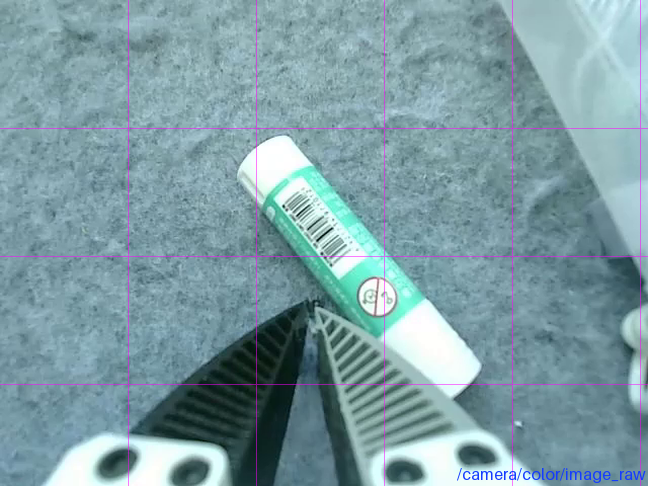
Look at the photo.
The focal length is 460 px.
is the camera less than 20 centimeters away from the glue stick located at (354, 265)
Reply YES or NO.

YES

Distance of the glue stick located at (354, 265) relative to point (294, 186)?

about 2.7 centimeters

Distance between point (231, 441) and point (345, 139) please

about 9.1 centimeters

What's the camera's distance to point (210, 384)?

about 9.4 centimeters

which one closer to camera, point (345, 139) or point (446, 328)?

point (446, 328)

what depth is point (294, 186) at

about 12.4 centimeters

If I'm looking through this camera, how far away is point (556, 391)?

about 12.1 centimeters

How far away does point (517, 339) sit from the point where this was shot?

about 12.4 centimeters

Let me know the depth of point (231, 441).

about 8.1 centimeters

